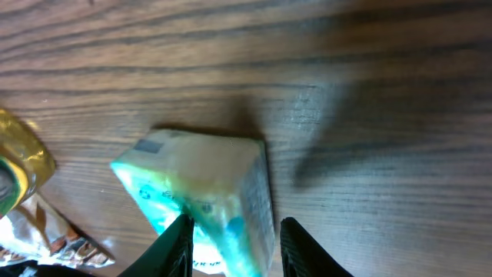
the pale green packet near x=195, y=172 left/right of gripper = left
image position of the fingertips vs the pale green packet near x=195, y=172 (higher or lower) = lower
